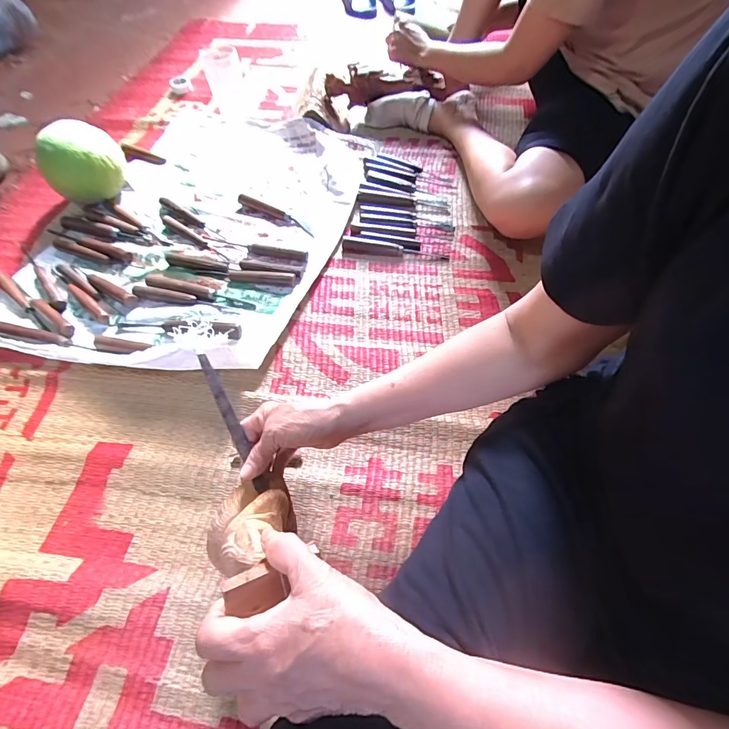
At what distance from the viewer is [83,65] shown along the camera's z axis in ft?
3.070

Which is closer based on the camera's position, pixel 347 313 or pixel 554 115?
pixel 347 313

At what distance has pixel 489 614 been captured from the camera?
0.268m

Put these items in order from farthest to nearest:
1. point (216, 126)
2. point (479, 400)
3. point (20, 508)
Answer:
point (216, 126)
point (20, 508)
point (479, 400)

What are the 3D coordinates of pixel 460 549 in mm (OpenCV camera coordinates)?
(74, 141, 303)

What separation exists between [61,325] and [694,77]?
0.723m

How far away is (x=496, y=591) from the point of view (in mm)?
277

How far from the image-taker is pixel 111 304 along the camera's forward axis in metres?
0.616

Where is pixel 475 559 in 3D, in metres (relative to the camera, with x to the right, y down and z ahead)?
(0.083, 0.145, 0.296)

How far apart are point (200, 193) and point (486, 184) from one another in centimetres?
51.8

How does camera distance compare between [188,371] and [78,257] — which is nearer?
[188,371]

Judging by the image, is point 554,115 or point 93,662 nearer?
point 93,662

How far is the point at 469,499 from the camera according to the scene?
1.105ft

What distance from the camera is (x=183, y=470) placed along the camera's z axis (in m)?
0.493

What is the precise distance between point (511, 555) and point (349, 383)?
32.6 cm

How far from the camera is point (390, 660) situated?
0.712ft

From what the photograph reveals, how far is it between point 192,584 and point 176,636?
0.156 ft

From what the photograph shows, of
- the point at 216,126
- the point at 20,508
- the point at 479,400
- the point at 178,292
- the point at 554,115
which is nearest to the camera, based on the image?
the point at 479,400

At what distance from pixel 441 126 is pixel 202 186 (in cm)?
51.5

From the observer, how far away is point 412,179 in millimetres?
789

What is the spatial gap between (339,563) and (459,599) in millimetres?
208

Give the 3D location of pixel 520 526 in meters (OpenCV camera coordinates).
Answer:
(0.121, 0.125, 0.306)

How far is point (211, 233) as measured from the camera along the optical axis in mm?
701
